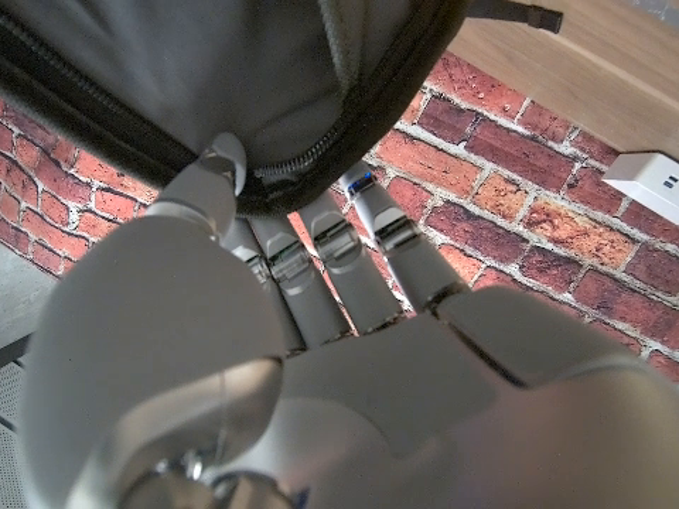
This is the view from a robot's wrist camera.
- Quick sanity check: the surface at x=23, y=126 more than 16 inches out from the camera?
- yes
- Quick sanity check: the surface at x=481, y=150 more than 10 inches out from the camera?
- yes
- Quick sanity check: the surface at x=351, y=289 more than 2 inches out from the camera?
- yes
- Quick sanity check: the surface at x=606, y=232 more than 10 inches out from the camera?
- yes
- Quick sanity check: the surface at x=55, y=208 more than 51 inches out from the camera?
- no
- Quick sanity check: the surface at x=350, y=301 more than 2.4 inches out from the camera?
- yes
